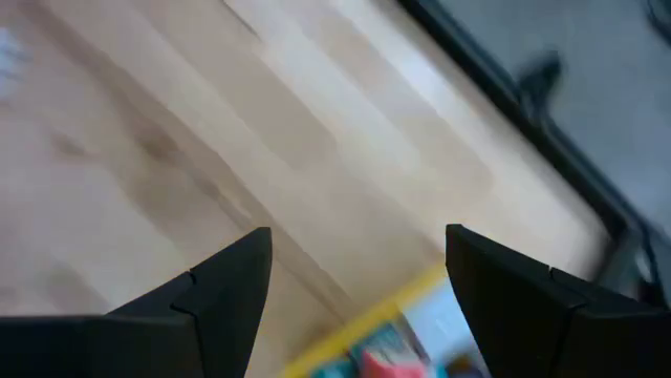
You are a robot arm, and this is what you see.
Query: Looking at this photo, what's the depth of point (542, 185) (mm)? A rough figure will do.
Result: 300
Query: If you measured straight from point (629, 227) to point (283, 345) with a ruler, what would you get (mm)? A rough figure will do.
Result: 306
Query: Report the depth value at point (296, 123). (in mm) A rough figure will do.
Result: 249
